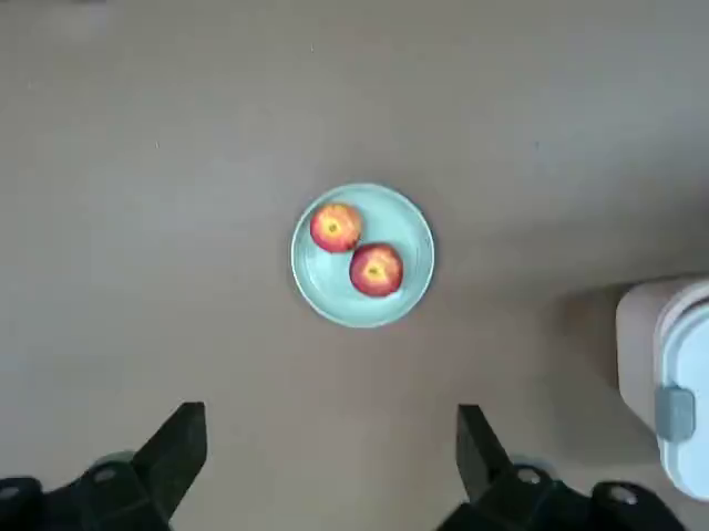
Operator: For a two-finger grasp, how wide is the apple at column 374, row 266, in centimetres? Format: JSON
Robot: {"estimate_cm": 6.8}
